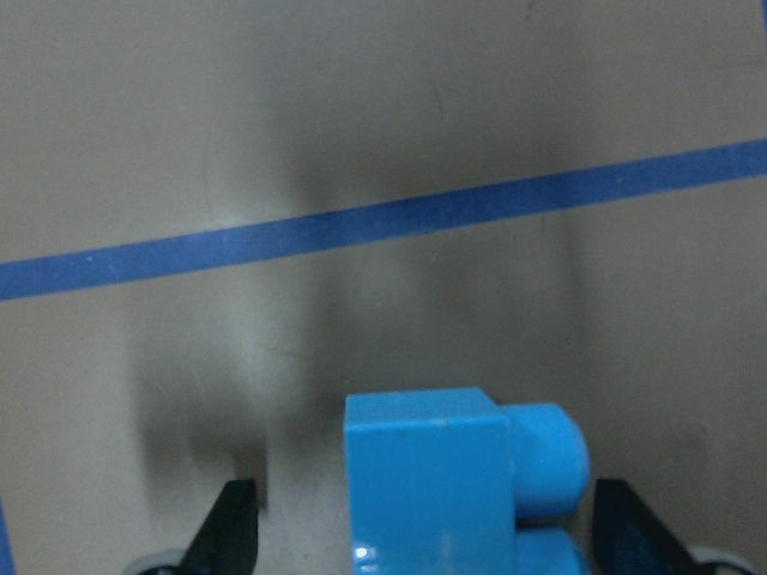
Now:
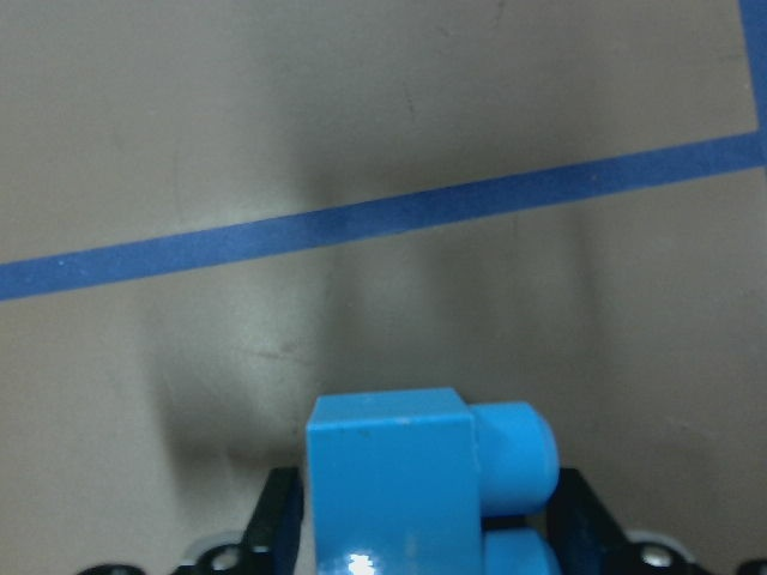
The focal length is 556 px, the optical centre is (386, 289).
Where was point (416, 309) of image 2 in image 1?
[443, 308]
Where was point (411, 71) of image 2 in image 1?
[441, 71]
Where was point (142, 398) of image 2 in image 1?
[170, 395]
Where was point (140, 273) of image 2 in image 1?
[169, 270]
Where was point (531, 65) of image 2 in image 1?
[560, 67]
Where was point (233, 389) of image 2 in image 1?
[261, 386]
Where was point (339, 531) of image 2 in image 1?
[377, 527]
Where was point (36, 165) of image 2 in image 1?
[63, 161]
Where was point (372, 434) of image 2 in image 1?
[410, 433]
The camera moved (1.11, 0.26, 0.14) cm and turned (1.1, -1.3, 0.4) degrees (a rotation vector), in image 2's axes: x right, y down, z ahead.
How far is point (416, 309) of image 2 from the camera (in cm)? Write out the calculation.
In image 1: (443, 308)
Lens distortion: small
Without the rotation = (443, 308) rotated by (-1.1, 1.3, -0.4) degrees = (456, 318)
Shift in x = 456 - 416 = 40 px
Pixels from centre = 456 - 386 = 70 px
Depth = (focal length · move right - pixels from centre · move ahead) / shift = (556 · 1.11 - 70 · 0.14) / 40 = (617.16 - 9.8) / 40 = 607.36 / 40 = 15.2 cm
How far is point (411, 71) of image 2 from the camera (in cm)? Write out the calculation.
In image 1: (441, 71)
Lens distortion: small
Without the rotation = (441, 71) rotated by (-1.1, 1.3, -0.4) degrees = (452, 82)
Shift in x = 452 - 411 = 41 px
Pixels from centre = 452 - 386 = 66 px
Depth = (focal length · move right - pixels from centre · move ahead) / shift = (556 · 1.11 - 66 · 0.14) / 41 = (617.16 - 9.24) / 41 = 607.92 / 41 = 14.8 cm
